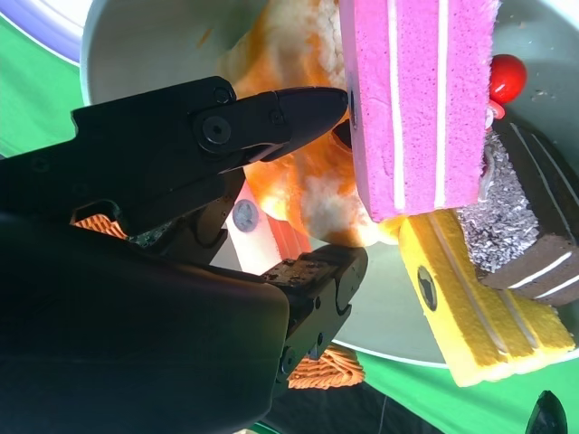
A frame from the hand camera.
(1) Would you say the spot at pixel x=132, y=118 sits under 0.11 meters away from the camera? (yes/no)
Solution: Yes
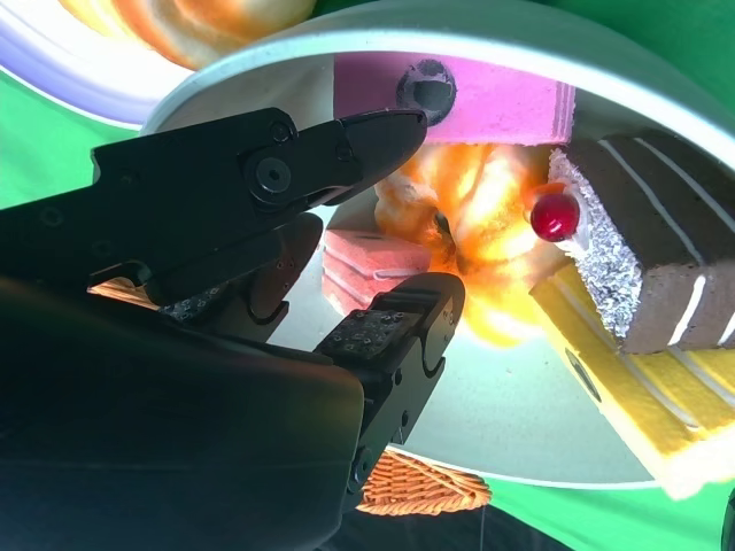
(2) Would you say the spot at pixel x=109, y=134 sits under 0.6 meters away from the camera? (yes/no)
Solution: Yes
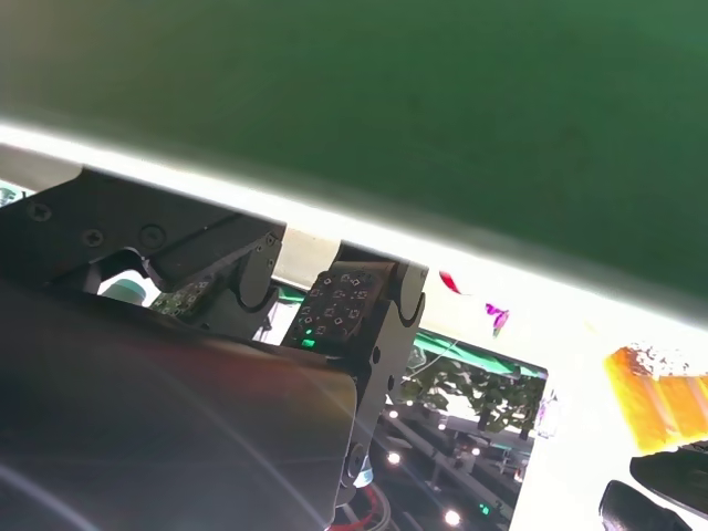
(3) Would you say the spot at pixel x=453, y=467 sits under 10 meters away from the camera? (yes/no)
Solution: Yes
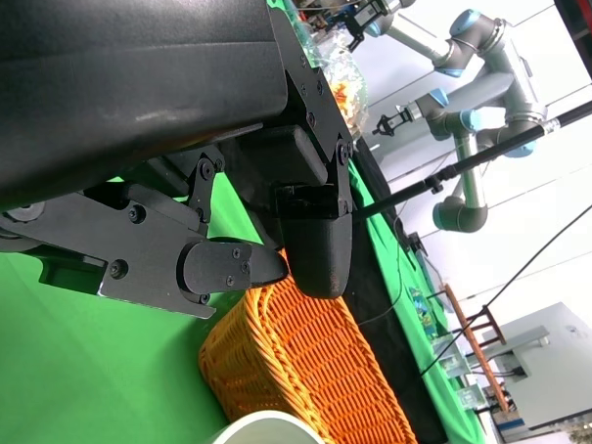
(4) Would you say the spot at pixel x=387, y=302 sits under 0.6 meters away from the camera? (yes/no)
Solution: No
